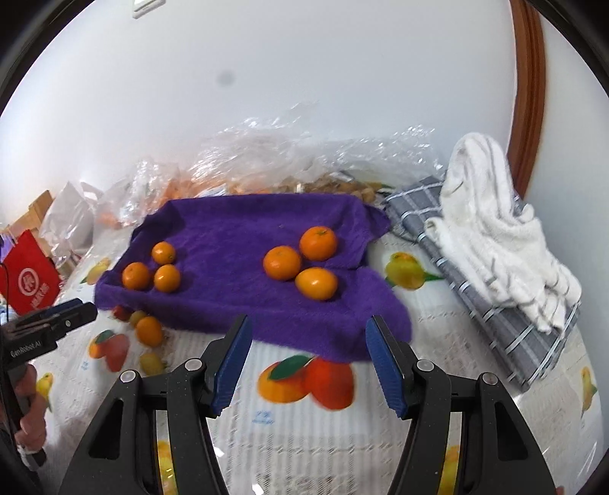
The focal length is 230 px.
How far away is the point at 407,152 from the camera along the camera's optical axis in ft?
0.901

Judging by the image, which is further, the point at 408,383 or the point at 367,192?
the point at 367,192

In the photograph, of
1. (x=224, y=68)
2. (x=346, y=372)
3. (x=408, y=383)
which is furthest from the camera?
(x=224, y=68)

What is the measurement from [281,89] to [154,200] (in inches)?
12.09

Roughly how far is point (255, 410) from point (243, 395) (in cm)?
1.8

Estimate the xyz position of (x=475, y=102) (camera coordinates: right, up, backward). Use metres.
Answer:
(0.340, 0.320, -0.306)

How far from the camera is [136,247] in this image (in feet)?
0.917

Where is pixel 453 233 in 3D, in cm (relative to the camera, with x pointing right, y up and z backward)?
(16.9, 3.0, -23.6)

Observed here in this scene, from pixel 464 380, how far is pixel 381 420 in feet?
0.397

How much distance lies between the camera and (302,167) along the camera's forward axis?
339mm

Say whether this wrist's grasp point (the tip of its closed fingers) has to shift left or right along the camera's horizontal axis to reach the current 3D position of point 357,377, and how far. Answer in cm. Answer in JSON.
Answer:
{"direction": "right", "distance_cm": 4.0}

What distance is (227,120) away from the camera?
37.6cm

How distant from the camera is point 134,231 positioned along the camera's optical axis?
290mm

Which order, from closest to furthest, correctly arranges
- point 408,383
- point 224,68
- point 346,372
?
point 408,383
point 346,372
point 224,68

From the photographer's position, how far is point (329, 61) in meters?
0.299

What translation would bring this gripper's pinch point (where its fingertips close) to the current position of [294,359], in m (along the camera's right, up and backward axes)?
(-0.014, -0.053, -0.068)

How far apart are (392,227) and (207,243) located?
273mm

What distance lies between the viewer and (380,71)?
0.303 metres

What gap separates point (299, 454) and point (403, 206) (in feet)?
1.028

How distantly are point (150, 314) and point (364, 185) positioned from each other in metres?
0.365

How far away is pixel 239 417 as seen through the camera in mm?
157

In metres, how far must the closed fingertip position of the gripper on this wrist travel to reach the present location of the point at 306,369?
0.085

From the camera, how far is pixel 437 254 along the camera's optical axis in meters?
0.246

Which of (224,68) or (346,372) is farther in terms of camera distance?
(224,68)

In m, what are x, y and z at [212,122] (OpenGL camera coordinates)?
(-0.191, 0.270, -0.377)

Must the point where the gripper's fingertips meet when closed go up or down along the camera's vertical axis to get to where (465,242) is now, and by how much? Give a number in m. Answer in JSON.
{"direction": "up", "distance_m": 0.056}

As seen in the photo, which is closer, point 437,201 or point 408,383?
point 408,383
